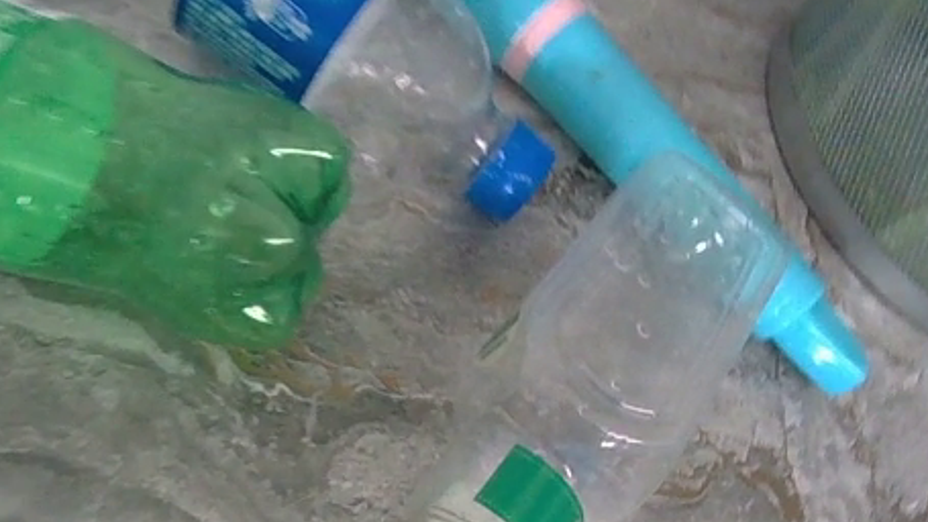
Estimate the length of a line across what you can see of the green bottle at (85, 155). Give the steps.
True size ≈ 5.6 cm
Endpoints: (42, 277), (124, 45)
Apparent size = sqrt((124 - 42)^2 + (277 - 45)^2) = 246 px
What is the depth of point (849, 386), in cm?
29.7
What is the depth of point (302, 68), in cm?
22.0
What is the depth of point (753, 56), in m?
0.382
